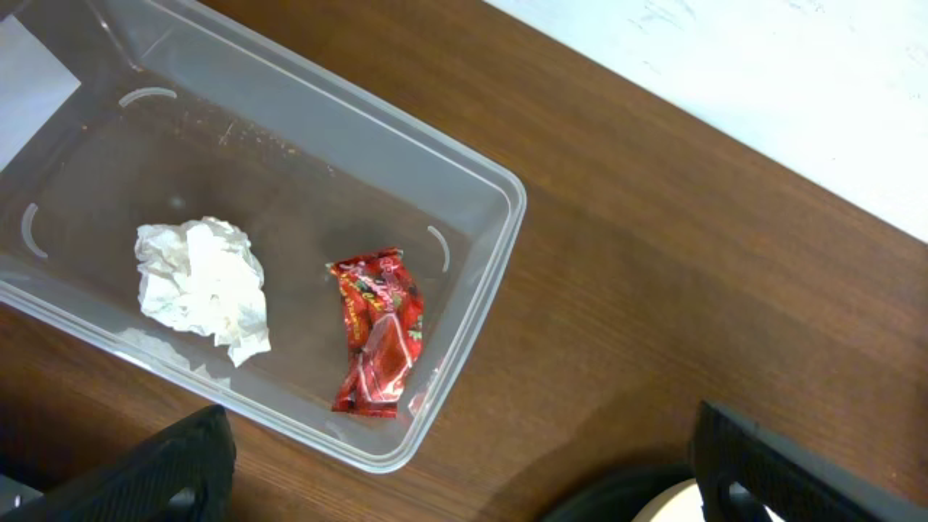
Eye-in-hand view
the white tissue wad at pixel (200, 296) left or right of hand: left
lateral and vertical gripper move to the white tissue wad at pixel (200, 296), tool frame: left: 168 millimeters; down: 79 millimeters
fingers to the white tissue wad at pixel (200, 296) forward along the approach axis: 187 millimeters
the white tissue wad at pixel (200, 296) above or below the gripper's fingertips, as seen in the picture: above
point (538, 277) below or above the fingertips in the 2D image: above
